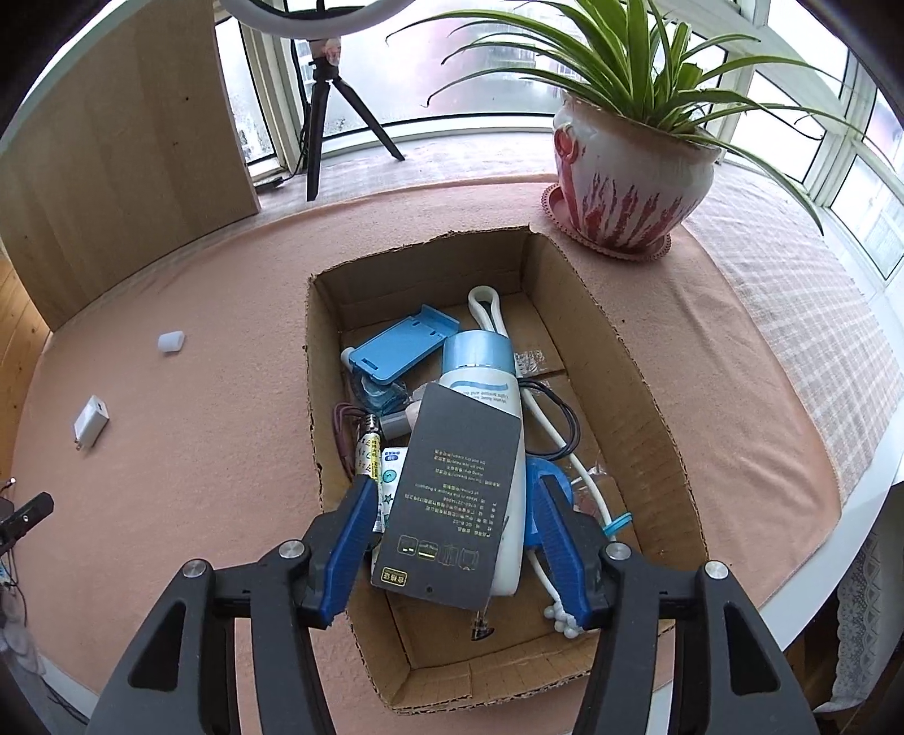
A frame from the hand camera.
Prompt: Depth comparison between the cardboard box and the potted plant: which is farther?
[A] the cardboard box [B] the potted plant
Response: B

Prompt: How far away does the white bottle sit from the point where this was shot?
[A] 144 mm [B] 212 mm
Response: A

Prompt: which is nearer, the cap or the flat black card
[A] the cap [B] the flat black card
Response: B

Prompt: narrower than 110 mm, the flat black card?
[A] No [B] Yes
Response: B

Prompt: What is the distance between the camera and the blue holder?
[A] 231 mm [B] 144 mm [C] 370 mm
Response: A

